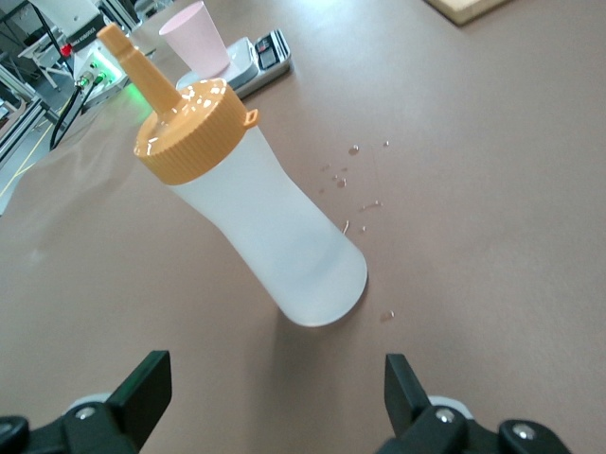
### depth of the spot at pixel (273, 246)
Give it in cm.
20 cm

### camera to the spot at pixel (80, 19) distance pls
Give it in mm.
920 mm

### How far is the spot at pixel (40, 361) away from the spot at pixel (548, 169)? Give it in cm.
50 cm

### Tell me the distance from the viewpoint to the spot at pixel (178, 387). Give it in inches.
11 in

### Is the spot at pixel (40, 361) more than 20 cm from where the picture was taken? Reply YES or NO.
YES

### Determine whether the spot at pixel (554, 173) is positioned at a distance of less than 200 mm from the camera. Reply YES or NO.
NO

